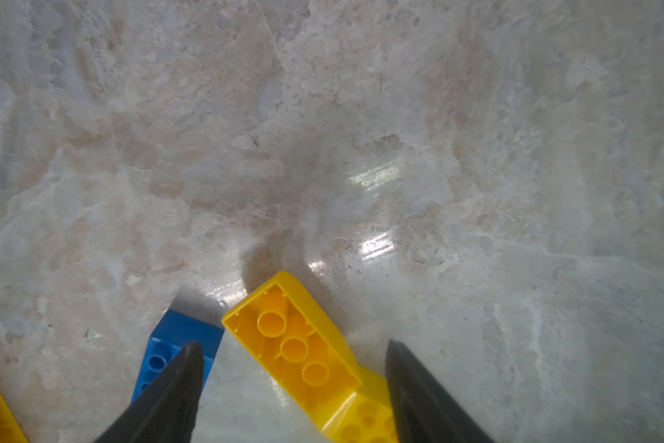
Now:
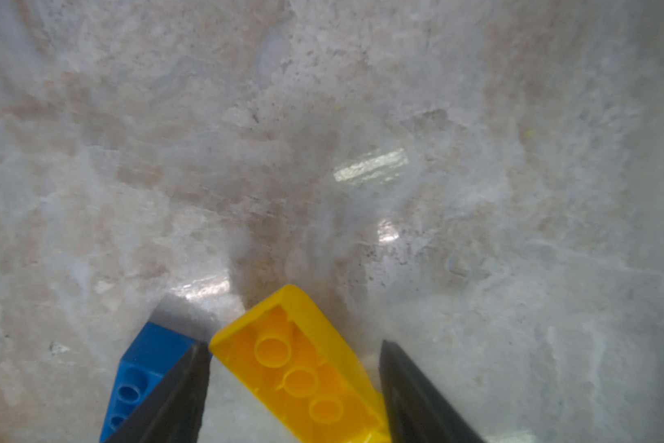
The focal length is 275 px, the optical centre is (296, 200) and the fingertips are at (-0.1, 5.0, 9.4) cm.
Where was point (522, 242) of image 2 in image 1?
[466, 234]
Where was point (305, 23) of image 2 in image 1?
[291, 75]
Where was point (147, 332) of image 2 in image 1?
[168, 318]
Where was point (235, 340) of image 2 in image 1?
[242, 315]
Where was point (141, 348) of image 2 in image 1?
[165, 328]
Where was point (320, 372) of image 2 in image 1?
[309, 340]
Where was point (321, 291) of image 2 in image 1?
[310, 278]
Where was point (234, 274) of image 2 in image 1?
[240, 267]
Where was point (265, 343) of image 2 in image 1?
[265, 316]
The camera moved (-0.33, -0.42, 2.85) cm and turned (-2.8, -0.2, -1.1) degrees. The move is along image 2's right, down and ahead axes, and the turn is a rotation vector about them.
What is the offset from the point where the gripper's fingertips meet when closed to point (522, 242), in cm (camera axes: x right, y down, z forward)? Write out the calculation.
Same point in image 1: (466, 234)
Lens distortion: small
With the camera's turn undone = (466, 234) rotated by (2.8, 0.2, 1.1) degrees = (466, 224)
Parallax in x = 466 - 522 = -56 px
Pixels from centre = 466 - 296 = 170 px
Depth = (focal length * move right - pixels from centre * move ahead) / parallax = (275 * (-0.33) - 170 * 2.85) / (-56) = (-90.75 - 484.5) / (-56) = -575.25 / (-56) = 10.3 cm
Right of the camera = (x - centre x) * depth / focal length = (522 - 296) * 10.3 / 275 = 8.5 cm
Down from the camera = (y - centre y) * depth / focal length = (242 - 200) * 10.3 / 275 = 1.6 cm
From the fingertips = (right, down, depth) - fingertips = (8.5, 1.6, 10.3) - (-0.1, 5.0, 9.4) = (8.6, -3.4, 0.9) cm
Between the fingers? no
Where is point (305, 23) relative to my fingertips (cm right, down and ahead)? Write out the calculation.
Same point in image 1: (291, 75)
Lens distortion: small
With the camera's turn undone = (291, 75) rotated by (2.8, 0.2, 1.1) degrees = (294, 58)
Parallax in y = 58 - 23 = 35 px
Pixels from centre = 58 - 200 = -142 px
Depth = (focal length * move down - pixels from centre * move ahead) / parallax = (275 * (-0.42) - (-142) * 2.85) / 35 = (-115.5 - (-404.7)) / 35 = 289.2 / 35 = 8.3 cm
Right of the camera ~ 0.3 cm
Down from the camera ~ -5.0 cm
From the fingertips = (right, down, depth) - fingertips = (0.3, -5.0, 8.3) - (-0.1, 5.0, 9.4) = (0.4, -10.0, -1.1) cm
Between the fingers? no
